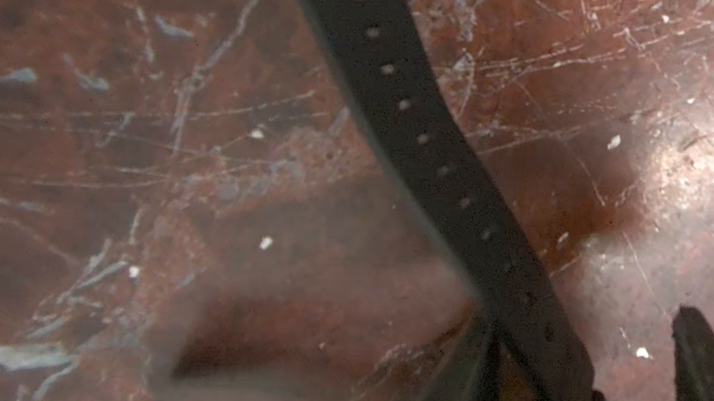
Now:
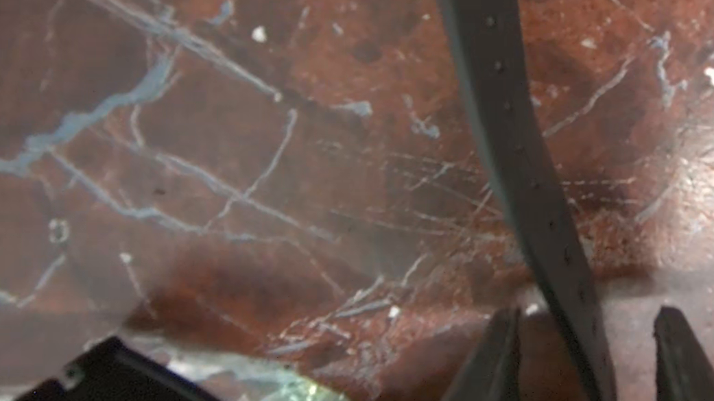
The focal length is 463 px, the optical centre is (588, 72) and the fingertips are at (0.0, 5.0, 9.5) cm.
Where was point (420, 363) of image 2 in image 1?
[178, 318]
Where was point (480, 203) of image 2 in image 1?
[174, 146]
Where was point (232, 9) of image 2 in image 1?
out of view
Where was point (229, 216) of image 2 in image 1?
out of view
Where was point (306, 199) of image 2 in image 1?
[6, 175]
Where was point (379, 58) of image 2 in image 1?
[24, 23]
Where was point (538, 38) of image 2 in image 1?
out of view
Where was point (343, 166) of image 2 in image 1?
[29, 136]
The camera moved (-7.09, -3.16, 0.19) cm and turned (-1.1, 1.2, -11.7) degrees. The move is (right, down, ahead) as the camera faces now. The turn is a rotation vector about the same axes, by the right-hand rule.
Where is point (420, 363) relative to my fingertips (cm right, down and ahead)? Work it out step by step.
In image 1: (178, 318)
Lens distortion: small
Corrected for the turn = (178, 318) rotated by (1.1, -1.2, 11.7) degrees = (123, 222)
Parallax in x = 123 − 420 = -297 px
Pixels from centre = 123 − 588 = -465 px
Depth = (focal length × move right − pixels from centre × move ahead) / parallax = (463 × (-7.09) − (-465) × 0.19) / (-297) = (-3282.67 − (-88.35)) / (-297) = -3194.32 / (-297) = 10.8 cm
Right of the camera ≈ -3.9 cm
Down from the camera ≈ 6.4 cm
From the fingertips = (right, down, depth) − fingertips = (-3.9, 6.4, 10.8) − (0.0, 5.0, 9.5) = (-3.9, 1.4, 1.3) cm
Between the fingers? maybe
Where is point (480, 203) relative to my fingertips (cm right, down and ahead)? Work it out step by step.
In image 1: (174, 146)
Lens distortion: small
Corrected for the turn = (174, 146) rotated by (1.1, -1.2, 11.7) degrees = (151, 50)
Parallax in x = 151 − 480 = -329 px
Pixels from centre = 151 − 588 = -437 px
Depth = (focal length × move right − pixels from centre × move ahead) / parallax = (463 × (-7.09) − (-437) × 0.19) / (-329) = (-3282.67 − (-83.03)) / (-329) = -3199.64 / (-329) = 9.7 cm
Right of the camera ≈ -2.3 cm
Down from the camera ≈ 2.6 cm
From the fingertips = (right, down, depth) − fingertips = (-2.3, 2.6, 9.7) − (0.0, 5.0, 9.5) = (-2.3, -2.4, 0.2) cm
Between the fingers? no
